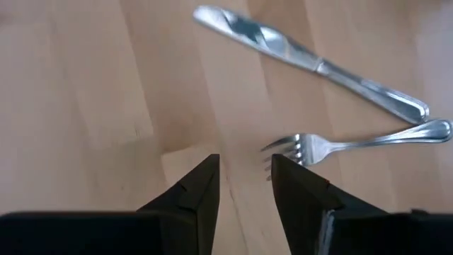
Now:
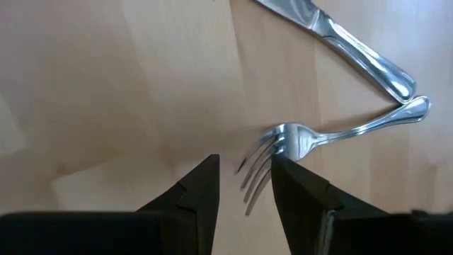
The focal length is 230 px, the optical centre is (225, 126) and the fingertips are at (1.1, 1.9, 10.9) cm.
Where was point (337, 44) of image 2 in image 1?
[340, 80]
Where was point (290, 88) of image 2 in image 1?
[305, 109]
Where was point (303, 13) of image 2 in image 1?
[309, 61]
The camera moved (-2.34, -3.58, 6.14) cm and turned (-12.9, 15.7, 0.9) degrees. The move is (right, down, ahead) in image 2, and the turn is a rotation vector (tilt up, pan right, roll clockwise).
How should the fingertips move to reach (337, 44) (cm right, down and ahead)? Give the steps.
Same point in image 1: (340, 80)
Lens distortion: small
With the camera's turn undone = (340, 80) rotated by (12.9, -15.7, -0.9) degrees = (273, 28)
Disparity in x = 273 − 337 = -64 px
Pixels from centre = 273 − 225 = 48 px
Depth = (focal length × move right − pixels from centre × move ahead) ÷ disparity = (230 × (-2.34) − 48 × 6.14) ÷ (-64) = (-538.2 − 294.72) ÷ (-64) = -832.92 ÷ (-64) = 13.0 cm
Right of the camera = (x − centre x) × depth ÷ focal length = (337 − 225) × 13.0 ÷ 230 = 6.3 cm
Down from the camera = (y − centre y) × depth ÷ focal length = (44 − 126) × 13.0 ÷ 230 = -4.6 cm
Offset = (right, down, depth) − fingertips = (6.3, -4.6, 13.0) − (1.1, 1.9, 10.9) = (5.2, -6.5, 2.1) cm
Between the fingers? no
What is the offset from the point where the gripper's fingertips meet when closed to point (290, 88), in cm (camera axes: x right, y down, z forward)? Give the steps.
Same point in image 1: (305, 109)
Lens distortion: small
With the camera's turn undone = (305, 109) rotated by (12.9, -15.7, -0.9) degrees = (240, 57)
Disparity in x = 240 − 290 = -50 px
Pixels from centre = 240 − 225 = 15 px
Depth = (focal length × move right − pixels from centre × move ahead) ÷ disparity = (230 × (-2.34) − 15 × 6.14) ÷ (-50) = (-538.2 − 92.1) ÷ (-50) = -630.3 ÷ (-50) = 12.6 cm
Right of the camera = (x − centre x) × depth ÷ focal length = (290 − 225) × 12.6 ÷ 230 = 3.6 cm
Down from the camera = (y − centre y) × depth ÷ focal length = (88 − 126) × 12.6 ÷ 230 = -2.1 cm
Offset = (right, down, depth) − fingertips = (3.6, -2.1, 12.6) − (1.1, 1.9, 10.9) = (2.5, -4.0, 1.7) cm
Between the fingers? no
